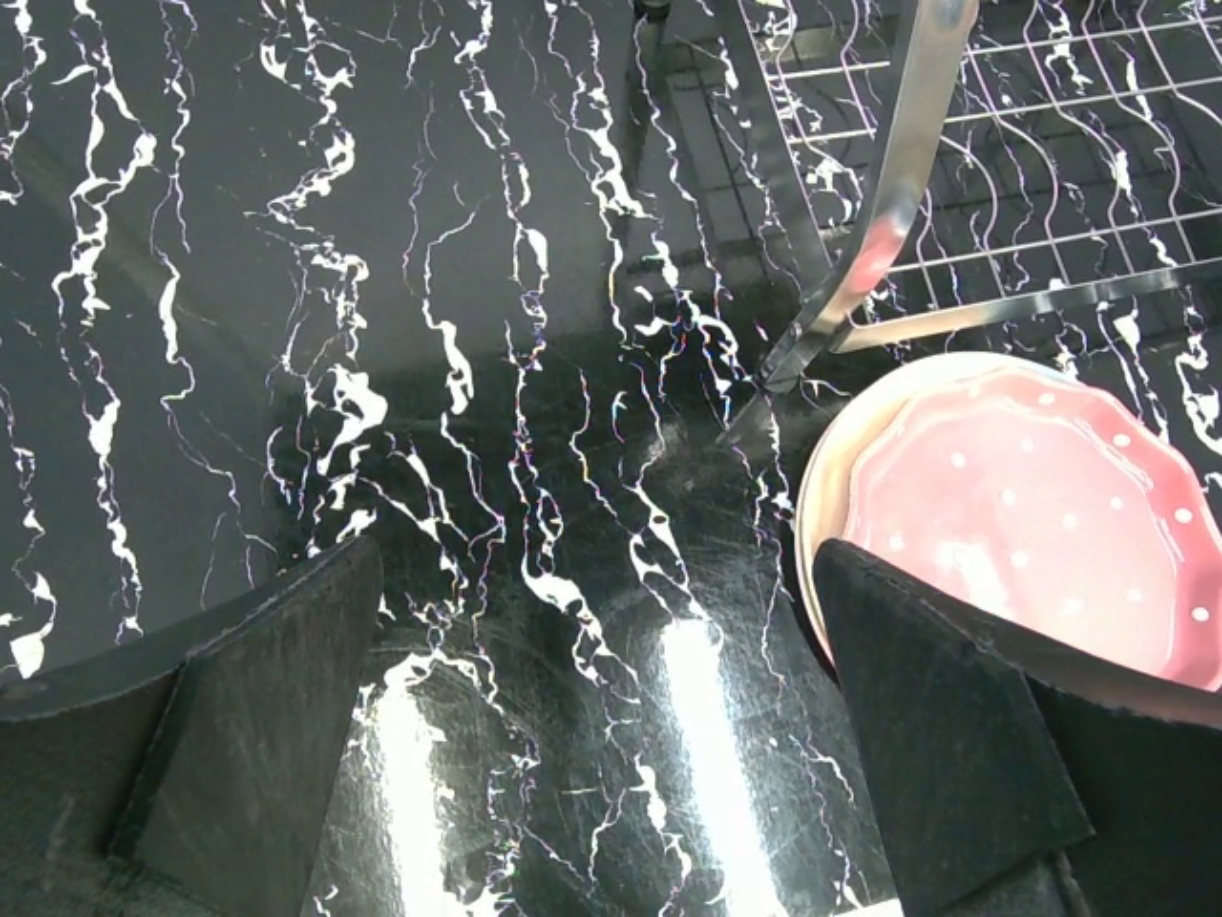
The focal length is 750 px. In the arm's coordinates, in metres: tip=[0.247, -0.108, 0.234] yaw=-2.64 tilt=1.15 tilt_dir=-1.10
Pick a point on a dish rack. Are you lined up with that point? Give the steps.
Dish rack: at (1003, 161)
Where the gripper would land if lowered vertically: (567, 631)
Offset right in the image ≈ 0.261 m
Offset up in the image ≈ 0.288 m
Image right, in the arm's axes = (cos(yaw), sin(yaw)) = (cos(-2.64), sin(-2.64)) = (-0.877, -0.481)
Image up, in the arm's axes = (-sin(yaw), cos(yaw)) = (0.481, -0.877)
Move = offset right · image right + offset up · image up = 0.261 · (-0.877, -0.481) + 0.288 · (0.481, -0.877) = (-0.090, -0.378) m
Goal = tip + move = (0.247, -0.108) + (-0.090, -0.378) = (0.157, -0.486) m
Distance to move = √((-0.090)² + (-0.378)²) = 0.389 m
Lined up (within 0.02 m)? 0.389 ≥ 0.02, so no
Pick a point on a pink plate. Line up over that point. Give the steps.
Pink plate: at (1012, 488)
Where the gripper would land if lowered vertically: (567, 631)
Offset right in the image ≈ 0.221 m
Offset up in the image ≈ 0.072 m
Image right, in the arm's axes = (cos(yaw), sin(yaw)) = (cos(-2.64), sin(-2.64)) = (-0.877, -0.481)
Image up, in the arm's axes = (-sin(yaw), cos(yaw)) = (0.481, -0.877)
Move = offset right · image right + offset up · image up = 0.221 · (-0.877, -0.481) + 0.072 · (0.481, -0.877) = (-0.159, -0.169) m
Goal = tip + move = (0.247, -0.108) + (-0.159, -0.169) = (0.088, -0.277) m
Distance to move = √((-0.159)² + (-0.169)²) = 0.232 m
Lined up before moving (within 0.02 m)? 0.232 ≥ 0.02, so no
